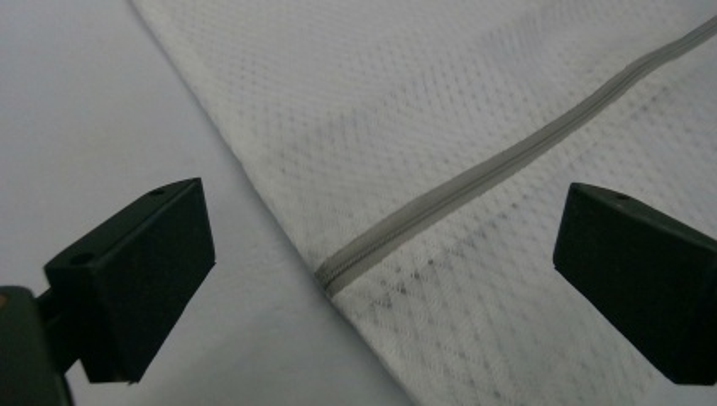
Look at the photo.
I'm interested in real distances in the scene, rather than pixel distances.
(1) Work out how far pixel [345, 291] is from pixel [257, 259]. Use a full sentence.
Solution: From pixel [345, 291] to pixel [257, 259] it is 3.7 cm.
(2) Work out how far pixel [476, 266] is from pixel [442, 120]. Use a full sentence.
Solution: From pixel [476, 266] to pixel [442, 120] it is 7.7 cm.
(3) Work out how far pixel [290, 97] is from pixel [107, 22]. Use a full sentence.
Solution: From pixel [290, 97] to pixel [107, 22] it is 13.1 cm.
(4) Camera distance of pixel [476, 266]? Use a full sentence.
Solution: The z-distance from the camera to pixel [476, 266] is 14.1 cm.
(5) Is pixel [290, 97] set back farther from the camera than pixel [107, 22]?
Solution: No
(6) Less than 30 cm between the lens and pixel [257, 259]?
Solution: Yes
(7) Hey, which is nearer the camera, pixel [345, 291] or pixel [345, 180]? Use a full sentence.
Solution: Comparing how far pixel [345, 291] and pixel [345, 180] are from the camera, the nearer is pixel [345, 291].
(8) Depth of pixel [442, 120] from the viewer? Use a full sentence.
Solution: Pixel [442, 120] lies at roughly 18.2 cm from the camera.
